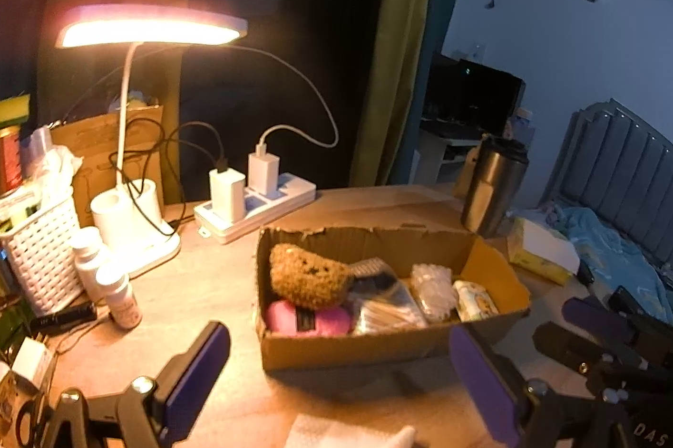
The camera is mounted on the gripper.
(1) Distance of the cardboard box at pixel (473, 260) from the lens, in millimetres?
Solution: 342mm.
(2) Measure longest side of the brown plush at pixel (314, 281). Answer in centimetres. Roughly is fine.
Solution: 7cm.
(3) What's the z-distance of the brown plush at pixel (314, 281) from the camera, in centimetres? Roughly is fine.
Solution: 23cm.
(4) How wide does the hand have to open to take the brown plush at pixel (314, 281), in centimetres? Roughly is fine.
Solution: 5cm.
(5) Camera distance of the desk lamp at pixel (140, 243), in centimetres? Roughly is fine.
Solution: 29cm.
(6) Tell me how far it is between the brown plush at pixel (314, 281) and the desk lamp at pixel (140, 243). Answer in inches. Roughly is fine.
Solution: 9in.
